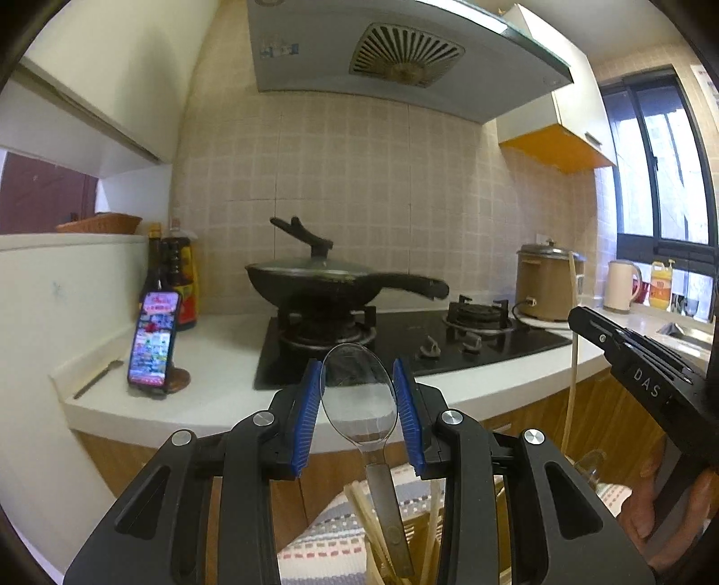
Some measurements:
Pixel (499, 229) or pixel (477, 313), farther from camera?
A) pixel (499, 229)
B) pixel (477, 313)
A)

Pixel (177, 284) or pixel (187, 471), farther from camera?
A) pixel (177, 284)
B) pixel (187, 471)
A)

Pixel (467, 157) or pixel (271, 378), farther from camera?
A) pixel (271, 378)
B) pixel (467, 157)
B)

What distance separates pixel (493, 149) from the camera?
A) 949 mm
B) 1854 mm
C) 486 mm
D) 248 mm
A)

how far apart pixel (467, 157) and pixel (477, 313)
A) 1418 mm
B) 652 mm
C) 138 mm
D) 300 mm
B)

